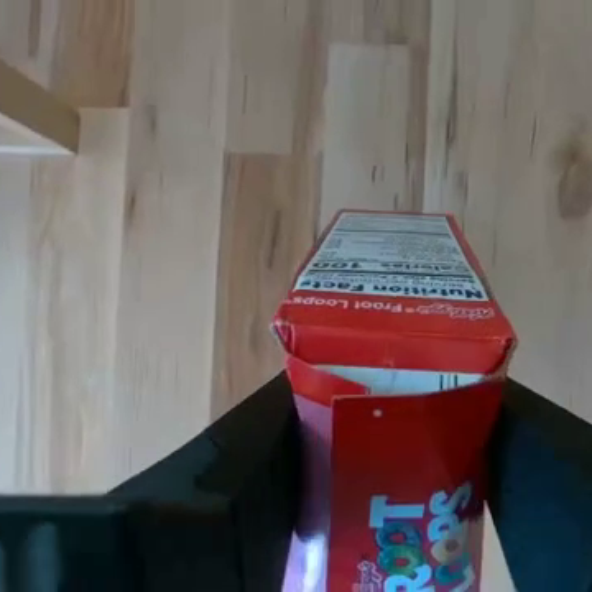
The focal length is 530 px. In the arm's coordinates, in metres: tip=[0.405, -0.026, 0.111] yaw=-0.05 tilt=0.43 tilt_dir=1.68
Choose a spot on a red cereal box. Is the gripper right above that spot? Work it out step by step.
Red cereal box: pixel (393, 329)
Spot straight below the gripper: (396, 393)
Gap right in the image: about -0.001 m
Gap up in the image: about 0.012 m
Image right, in the arm's axes = (cos(yaw), sin(yaw)) = (cos(-0.05), sin(-0.05)) = (0.999, -0.050)
Image up, in the arm's axes = (-sin(yaw), cos(yaw)) = (0.050, 0.999)
Move = gap right * image right + gap up * image up = -0.001 * (0.999, -0.050) + 0.012 * (0.050, 0.999) = (0.000, 0.012) m
New position = tip + move = (0.405, -0.026) + (0.000, 0.012) = (0.405, -0.014) m
Distance to move = sqrt(0.000^2 + 0.012^2) = 0.012 m
Lined up (within 0.02 m)? 0.012 < 0.02, so yes
